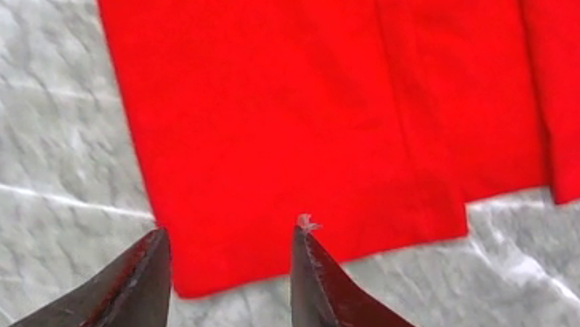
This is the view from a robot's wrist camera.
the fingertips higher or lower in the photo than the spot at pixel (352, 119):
Lower.
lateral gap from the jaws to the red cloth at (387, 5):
Right 5.8 cm.
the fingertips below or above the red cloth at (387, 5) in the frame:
Below.
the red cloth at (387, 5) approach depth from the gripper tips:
12.3 cm.
